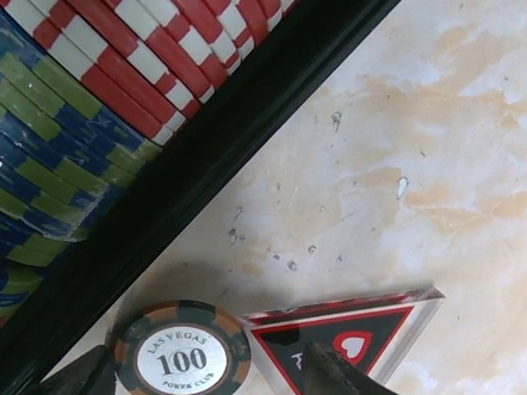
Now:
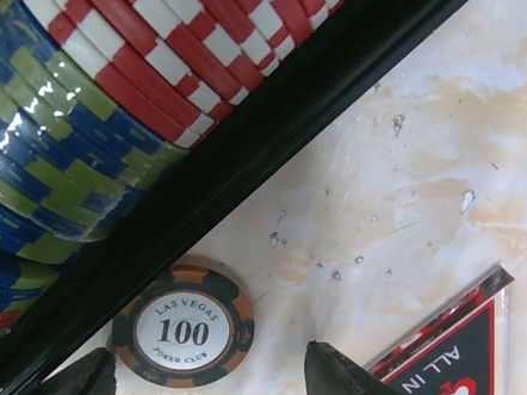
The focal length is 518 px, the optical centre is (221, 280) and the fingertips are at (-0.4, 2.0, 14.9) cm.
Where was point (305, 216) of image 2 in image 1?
[260, 212]
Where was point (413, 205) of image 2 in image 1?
[355, 194]
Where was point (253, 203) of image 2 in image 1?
[211, 203]
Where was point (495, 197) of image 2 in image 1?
[425, 182]
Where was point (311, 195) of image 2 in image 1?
[264, 191]
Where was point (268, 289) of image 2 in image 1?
[231, 284]
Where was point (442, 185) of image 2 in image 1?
[379, 174]
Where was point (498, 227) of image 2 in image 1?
[431, 208]
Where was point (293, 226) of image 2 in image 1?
[250, 221]
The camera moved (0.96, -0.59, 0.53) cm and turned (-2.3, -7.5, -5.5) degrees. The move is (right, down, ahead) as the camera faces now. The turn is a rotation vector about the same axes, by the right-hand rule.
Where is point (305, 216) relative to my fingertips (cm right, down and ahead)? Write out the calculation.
Same point in image 1: (260, 212)
Lens distortion: small
Without the rotation = (260, 212) rotated by (2.3, 7.5, 5.5) degrees = (337, 197)
Disparity in x = 337 − 305 = 32 px
Pixels from centre = 337 − 221 = 116 px
Depth = (focal length × move right − pixels from centre × move ahead) / disparity = (518 × 0.96 − 116 × 0.53) / 32 = (497.28 − 61.48) / 32 = 435.8 / 32 = 13.6 cm
Right of the camera = (x − centre x) × depth / focal length = (305 − 221) × 13.6 / 518 = 2.2 cm
Down from the camera = (y − centre y) × depth / focal length = (216 − 280) × 13.6 / 518 = -1.7 cm
From the fingertips = (right, down, depth) − fingertips = (2.2, -1.7, 13.6) − (-0.4, 2.0, 14.9) = (2.6, -3.7, -1.3) cm
Is that point where the fingertips would close? no
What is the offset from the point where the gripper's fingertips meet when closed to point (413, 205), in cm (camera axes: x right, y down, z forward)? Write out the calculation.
Same point in image 1: (355, 194)
Lens distortion: small
Without the rotation = (355, 194) rotated by (2.3, 7.5, 5.5) degrees = (441, 185)
Disparity in x = 441 − 413 = 28 px
Pixels from centre = 441 − 221 = 220 px
Depth = (focal length × move right − pixels from centre × move ahead) / disparity = (518 × 0.96 − 220 × 0.53) / 28 = (497.28 − 116.6) / 28 = 380.68 / 28 = 13.6 cm
Right of the camera = (x − centre x) × depth / focal length = (413 − 221) × 13.6 / 518 = 5.0 cm
Down from the camera = (y − centre y) × depth / focal length = (205 − 280) × 13.6 / 518 = -2.0 cm
From the fingertips = (right, down, depth) − fingertips = (5.0, -2.0, 13.6) − (-0.4, 2.0, 14.9) = (5.4, -4.0, -1.3) cm
Is that point where the fingertips would close? no
